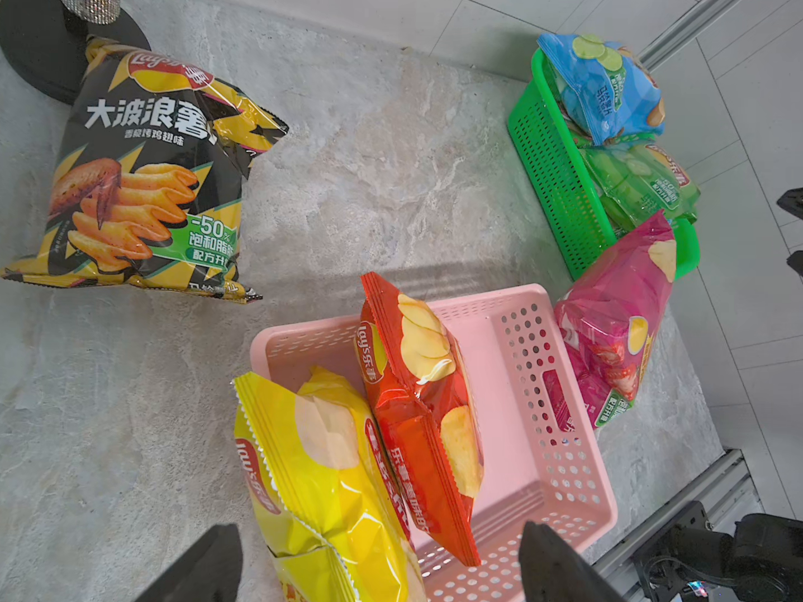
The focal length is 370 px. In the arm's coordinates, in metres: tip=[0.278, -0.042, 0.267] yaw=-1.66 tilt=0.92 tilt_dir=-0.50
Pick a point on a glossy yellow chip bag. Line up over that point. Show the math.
Glossy yellow chip bag: at (328, 511)
Spot straight below the gripper: (293, 509)
Offset right in the image ≈ 0.015 m
Offset up in the image ≈ -0.002 m
Image right, in the arm's axes = (cos(yaw), sin(yaw)) = (cos(-1.66), sin(-1.66)) = (-0.089, -0.996)
Image up, in the arm's axes = (-sin(yaw), cos(yaw)) = (0.996, -0.089)
Move = offset right × image right + offset up × image up = 0.015 × (-0.089, -0.996) + (-0.002) × (0.996, -0.089) = (-0.003, -0.015) m
Goal = tip + move = (0.278, -0.042) + (-0.003, -0.015) = (0.275, -0.057) m
Length of the move = √((-0.003)² + (-0.015)²) = 0.015 m
Lined up to begin with (within 0.02 m)? 0.015 < 0.02, so yes
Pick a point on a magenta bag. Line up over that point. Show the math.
Magenta bag: at (608, 315)
Spot straight below the gripper: (293, 509)
Offset right in the image ≈ 0.343 m
Offset up in the image ≈ 0.159 m
Image right, in the arm's axes = (cos(yaw), sin(yaw)) = (cos(-1.66), sin(-1.66)) = (-0.089, -0.996)
Image up, in the arm's axes = (-sin(yaw), cos(yaw)) = (0.996, -0.089)
Move = offset right × image right + offset up × image up = 0.343 × (-0.089, -0.996) + 0.159 × (0.996, -0.089) = (0.128, -0.356) m
Goal = tip + move = (0.278, -0.042) + (0.128, -0.356) = (0.406, -0.398) m
Length of the move = √(0.128² + (-0.356)²) = 0.378 m
Lined up to begin with (within 0.02 m)? 0.378 ≥ 0.02, so no
